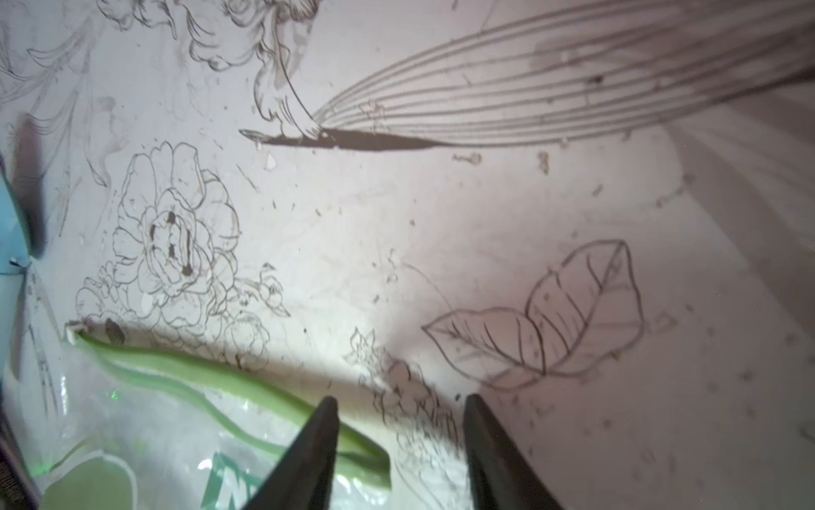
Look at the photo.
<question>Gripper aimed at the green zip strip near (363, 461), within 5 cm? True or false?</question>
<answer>True.</answer>
